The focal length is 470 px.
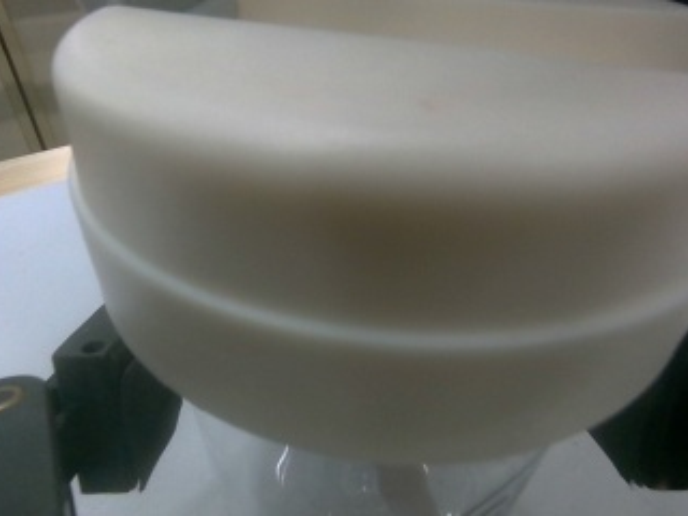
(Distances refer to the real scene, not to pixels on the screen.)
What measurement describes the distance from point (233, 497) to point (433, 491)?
0.051m

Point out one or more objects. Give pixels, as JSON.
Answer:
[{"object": "white lid", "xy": [405, 248]}]

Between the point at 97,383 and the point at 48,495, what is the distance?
0.021 meters

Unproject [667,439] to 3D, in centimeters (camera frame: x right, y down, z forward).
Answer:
(5.2, 2.9, 7.6)

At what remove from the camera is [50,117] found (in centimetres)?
118.6

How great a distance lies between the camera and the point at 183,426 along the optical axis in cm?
13.3

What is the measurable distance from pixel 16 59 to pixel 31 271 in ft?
3.922

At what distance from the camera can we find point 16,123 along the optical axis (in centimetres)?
113.5

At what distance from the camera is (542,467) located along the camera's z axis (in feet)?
0.444

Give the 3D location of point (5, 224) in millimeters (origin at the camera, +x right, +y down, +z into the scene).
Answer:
(-165, -16, 218)

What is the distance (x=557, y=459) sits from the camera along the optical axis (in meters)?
0.137

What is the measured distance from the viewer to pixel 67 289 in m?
0.186

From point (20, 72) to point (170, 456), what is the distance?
1313mm

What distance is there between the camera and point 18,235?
21.3 cm

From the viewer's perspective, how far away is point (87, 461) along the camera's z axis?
70 millimetres
